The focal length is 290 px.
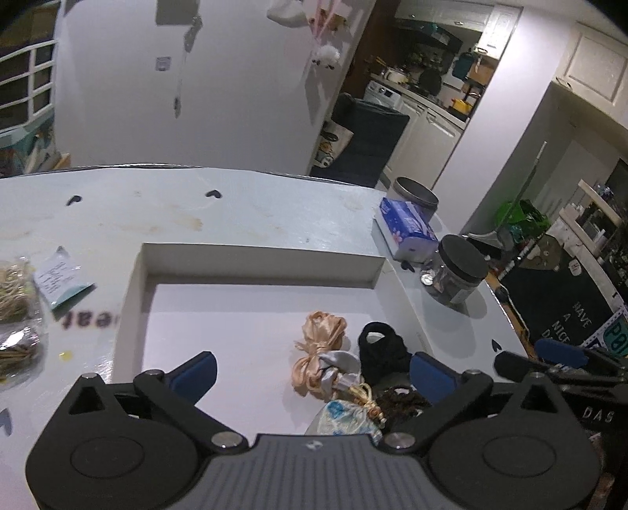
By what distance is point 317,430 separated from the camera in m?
0.23

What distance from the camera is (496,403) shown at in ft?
0.23

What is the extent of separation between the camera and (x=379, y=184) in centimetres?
247.8

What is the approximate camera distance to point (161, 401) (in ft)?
0.23

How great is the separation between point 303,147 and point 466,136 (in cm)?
116.8

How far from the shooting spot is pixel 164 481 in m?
0.04

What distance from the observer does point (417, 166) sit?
205.1 cm

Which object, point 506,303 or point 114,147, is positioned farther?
point 506,303

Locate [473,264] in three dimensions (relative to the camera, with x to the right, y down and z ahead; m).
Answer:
(0.257, -0.031, 0.417)

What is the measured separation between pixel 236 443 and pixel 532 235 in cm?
189.8

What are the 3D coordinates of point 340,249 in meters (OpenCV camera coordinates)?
(0.044, -0.054, 0.461)

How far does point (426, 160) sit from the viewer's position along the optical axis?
193.0 cm

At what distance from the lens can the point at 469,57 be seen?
1764mm

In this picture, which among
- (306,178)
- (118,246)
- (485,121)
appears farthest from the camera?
(485,121)

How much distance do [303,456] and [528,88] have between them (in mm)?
1901

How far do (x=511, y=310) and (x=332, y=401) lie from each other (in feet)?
5.26

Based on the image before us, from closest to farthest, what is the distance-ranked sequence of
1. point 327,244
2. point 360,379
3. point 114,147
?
point 360,379 → point 327,244 → point 114,147

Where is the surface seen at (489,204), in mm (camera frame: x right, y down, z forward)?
(1069, -485, 1498)

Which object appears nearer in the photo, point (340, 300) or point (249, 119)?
point (340, 300)

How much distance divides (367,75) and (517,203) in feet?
7.40

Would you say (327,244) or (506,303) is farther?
(506,303)

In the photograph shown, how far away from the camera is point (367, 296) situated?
403 mm

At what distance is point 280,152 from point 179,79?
20.66 inches
